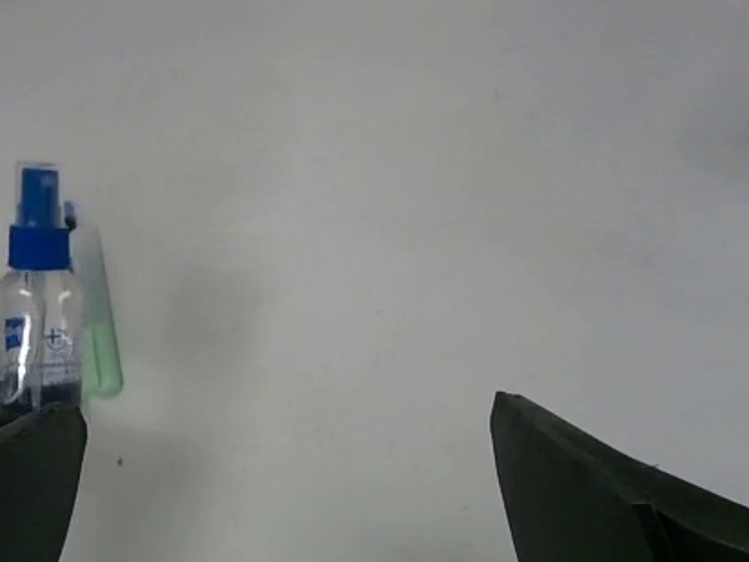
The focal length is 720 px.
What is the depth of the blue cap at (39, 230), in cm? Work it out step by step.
Physical size ≈ 4.0 cm
Edge pixels: (39, 165), (39, 269)
Size in pixels = 269 - 165 = 104 px
Depth = focal length × physical size / size in pixels = 720 × 4.0 / 104 = 27.7 cm
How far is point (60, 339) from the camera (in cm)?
28.2
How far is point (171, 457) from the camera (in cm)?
42.7
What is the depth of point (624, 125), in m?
0.277
